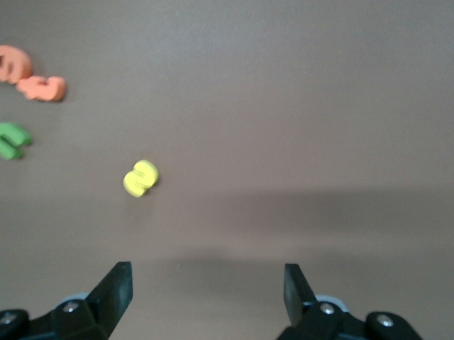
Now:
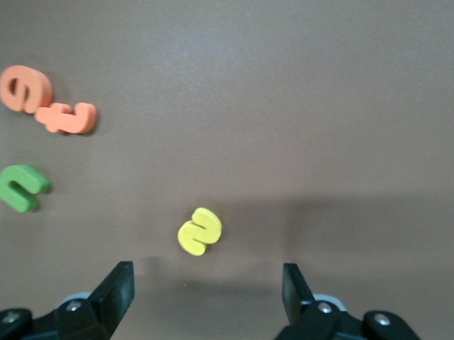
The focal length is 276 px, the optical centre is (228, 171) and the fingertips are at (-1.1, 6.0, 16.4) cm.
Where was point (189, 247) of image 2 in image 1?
[131, 190]
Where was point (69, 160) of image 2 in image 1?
[44, 121]
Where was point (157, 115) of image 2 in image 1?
[112, 90]
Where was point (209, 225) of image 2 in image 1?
[147, 172]
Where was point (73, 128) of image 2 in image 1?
[46, 96]
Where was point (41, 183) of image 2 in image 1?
[23, 138]
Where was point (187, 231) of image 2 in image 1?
[130, 178]
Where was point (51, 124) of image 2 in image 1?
[29, 92]
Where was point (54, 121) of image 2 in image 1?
[31, 90]
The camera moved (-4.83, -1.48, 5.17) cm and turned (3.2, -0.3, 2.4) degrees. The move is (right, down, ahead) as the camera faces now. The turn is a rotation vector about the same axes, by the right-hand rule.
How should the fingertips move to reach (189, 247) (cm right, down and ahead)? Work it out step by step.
Match in image 1: (131, 190)
Lens distortion: small
Without the rotation = (131, 190) rotated by (-3.2, 0.3, -2.4) degrees = (133, 210)
Parallax in x = 133 - 189 = -56 px
Pixels from centre = 133 - 228 = -95 px
Depth = (focal length * move right - pixels from centre * move ahead) / parallax = (276 * (-4.83) - (-95) * 5.17) / (-56) = (-1333.08 - (-491.15)) / (-56) = -841.93 / (-56) = 15.0 cm
Right of the camera = (x - centre x) * depth / focal length = (189 - 228) * 15.0 / 276 = -2.1 cm
Down from the camera = (y - centre y) * depth / focal length = (247 - 171) * 15.0 / 276 = 4.1 cm
From the fingertips = (right, down, depth) - fingertips = (-2.1, 4.1, 15.0) - (-1.1, 6.0, 16.4) = (-1.0, -1.9, -1.4) cm
If I closed now, would that point be between the fingertips? no
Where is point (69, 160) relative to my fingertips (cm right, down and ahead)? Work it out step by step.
Match in image 1: (44, 121)
Lens distortion: small
Without the rotation = (44, 121) rotated by (-3.2, 0.3, -2.4) degrees = (46, 145)
Parallax in x = 46 - 69 = -23 px
Pixels from centre = 46 - 228 = -182 px
Depth = (focal length * move right - pixels from centre * move ahead) / parallax = (276 * (-4.83) - (-182) * 5.17) / (-23) = (-1333.08 - (-940.94)) / (-23) = -392.14 / (-23) = 17.0 cm
Right of the camera: about -10.0 cm
Down from the camera: about -0.7 cm
From the fingertips = (right, down, depth) - fingertips = (-10.0, -0.7, 17.0) - (-1.1, 6.0, 16.4) = (-8.9, -6.7, 0.6) cm
If I closed now, would that point be between the fingertips? no
